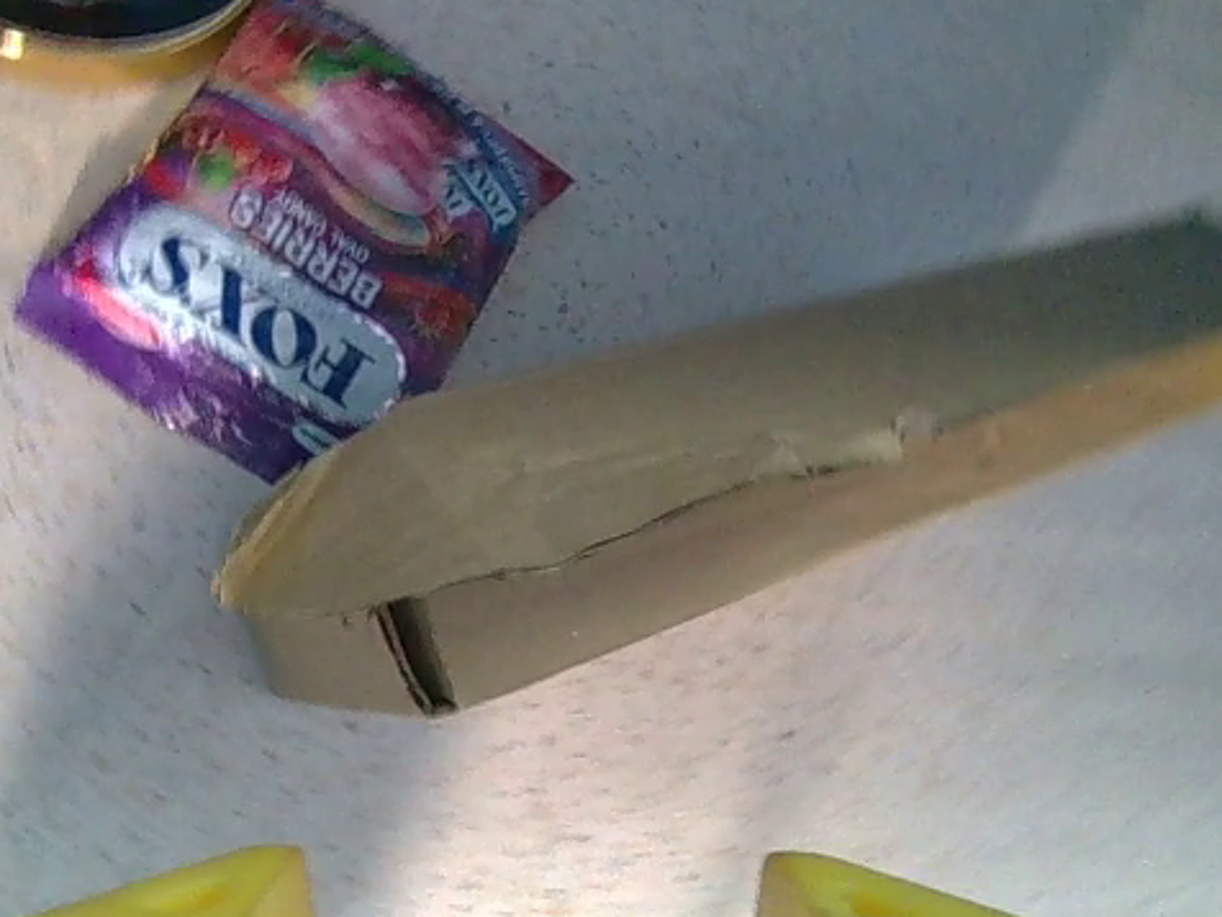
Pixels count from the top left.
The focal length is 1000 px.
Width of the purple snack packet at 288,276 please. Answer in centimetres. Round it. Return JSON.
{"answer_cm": 12}
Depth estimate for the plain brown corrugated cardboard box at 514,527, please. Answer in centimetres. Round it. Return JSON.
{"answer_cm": 16}
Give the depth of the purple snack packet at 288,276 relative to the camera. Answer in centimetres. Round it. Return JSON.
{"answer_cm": 32}
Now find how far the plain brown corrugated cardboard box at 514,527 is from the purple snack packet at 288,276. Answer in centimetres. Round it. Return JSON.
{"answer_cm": 19}
